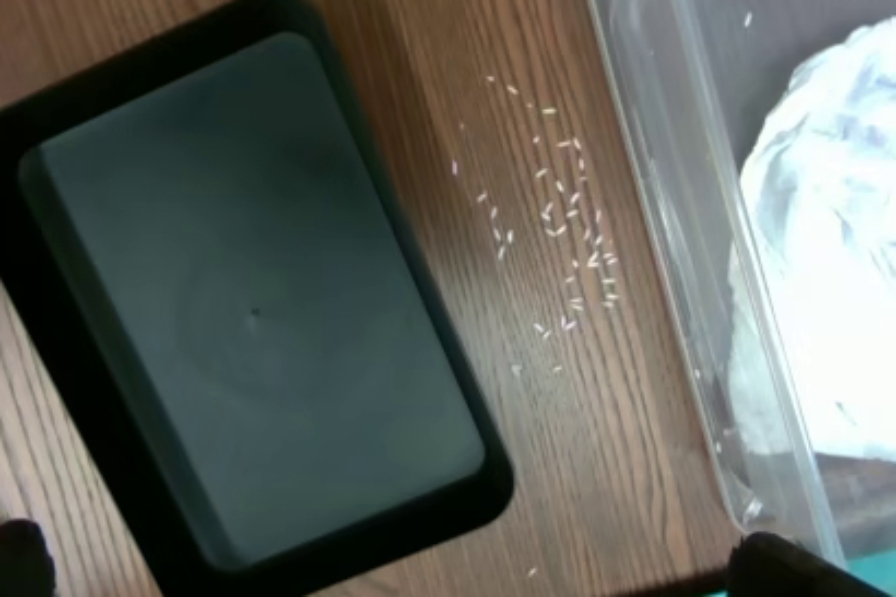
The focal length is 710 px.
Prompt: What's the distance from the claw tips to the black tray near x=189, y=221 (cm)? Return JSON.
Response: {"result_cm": 30.1}

